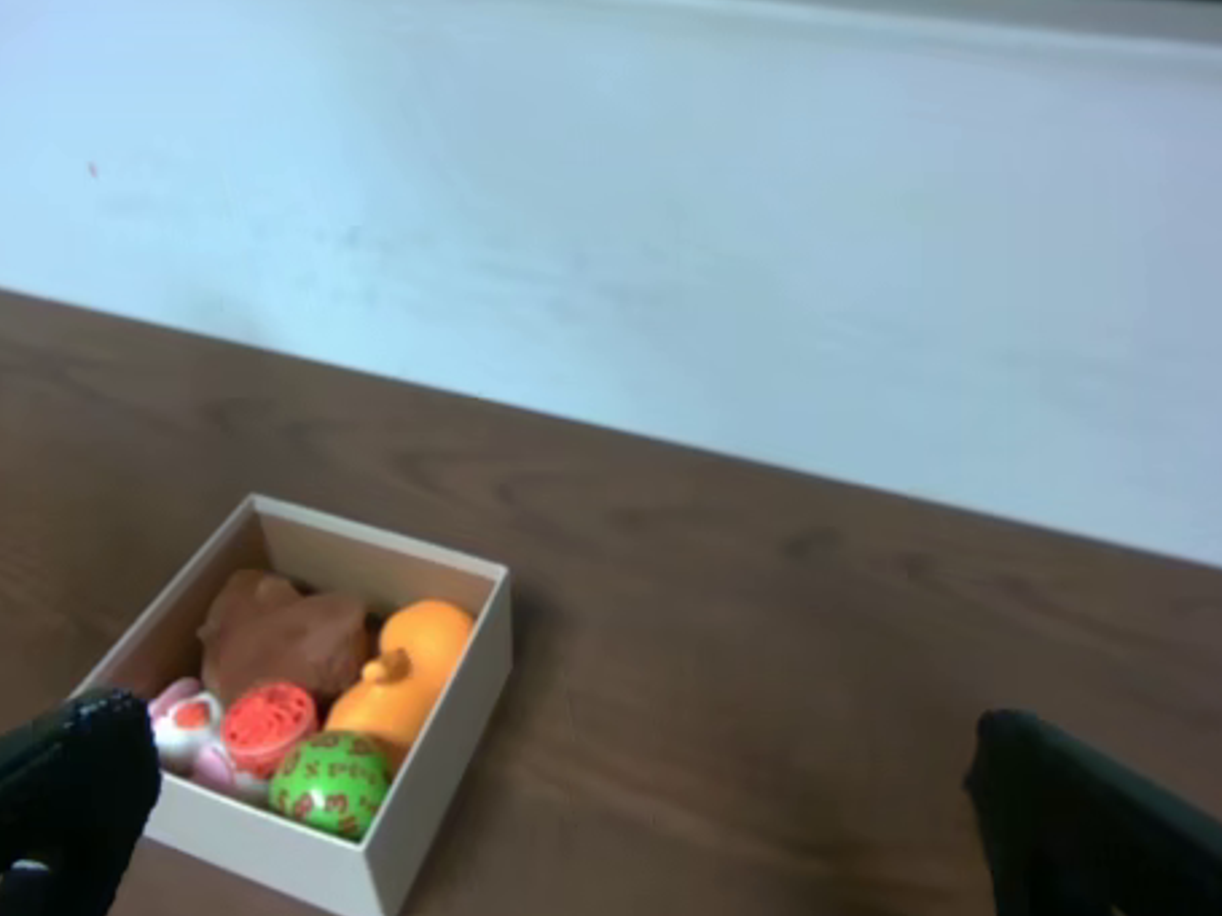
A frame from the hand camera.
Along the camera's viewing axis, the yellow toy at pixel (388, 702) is 19.4 inches out.
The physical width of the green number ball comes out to 2.2 inches.
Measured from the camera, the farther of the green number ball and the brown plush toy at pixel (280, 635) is the brown plush toy.
